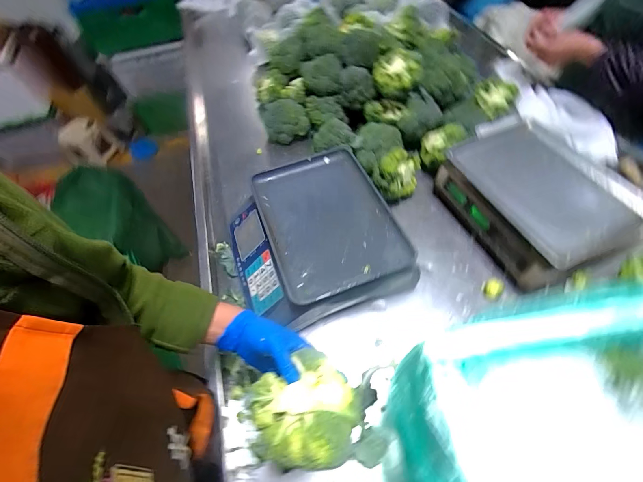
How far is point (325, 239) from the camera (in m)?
0.609
